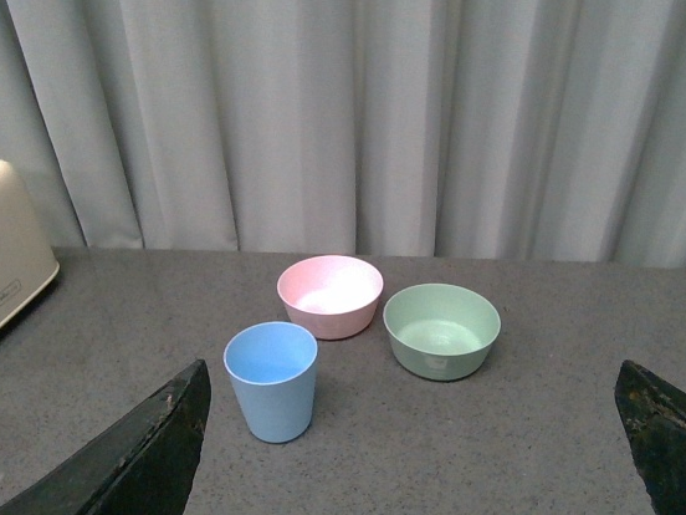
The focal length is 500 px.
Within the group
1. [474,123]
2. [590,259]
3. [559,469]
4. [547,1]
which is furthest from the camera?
[590,259]

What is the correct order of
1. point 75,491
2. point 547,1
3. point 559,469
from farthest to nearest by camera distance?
point 547,1 > point 559,469 > point 75,491

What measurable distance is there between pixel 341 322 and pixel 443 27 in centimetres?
34.8

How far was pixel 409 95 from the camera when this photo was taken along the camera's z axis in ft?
1.95

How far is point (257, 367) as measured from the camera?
44.7 cm

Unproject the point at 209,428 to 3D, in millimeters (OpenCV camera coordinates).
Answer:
(-118, 151, 440)

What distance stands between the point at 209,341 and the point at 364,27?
0.40 metres

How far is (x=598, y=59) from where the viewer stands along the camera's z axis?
584 mm

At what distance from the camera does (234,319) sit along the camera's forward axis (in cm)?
57.8

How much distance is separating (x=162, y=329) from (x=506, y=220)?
46.6cm

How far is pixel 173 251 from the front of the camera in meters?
0.71

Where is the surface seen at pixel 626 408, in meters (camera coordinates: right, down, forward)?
(0.055, 0.029, 0.093)

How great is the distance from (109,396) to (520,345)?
0.42 meters

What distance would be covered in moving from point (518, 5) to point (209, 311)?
1.636 ft

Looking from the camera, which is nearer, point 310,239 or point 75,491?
point 75,491

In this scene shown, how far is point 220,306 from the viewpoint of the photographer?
600 millimetres

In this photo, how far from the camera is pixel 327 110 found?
1.960 feet

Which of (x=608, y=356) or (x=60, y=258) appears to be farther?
(x=60, y=258)

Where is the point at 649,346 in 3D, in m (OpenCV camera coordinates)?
(0.332, 0.096, 0.519)

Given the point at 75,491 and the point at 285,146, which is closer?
the point at 75,491

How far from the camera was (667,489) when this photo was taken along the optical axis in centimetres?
8.2

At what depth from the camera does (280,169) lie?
0.65 metres

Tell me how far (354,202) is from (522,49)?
279mm
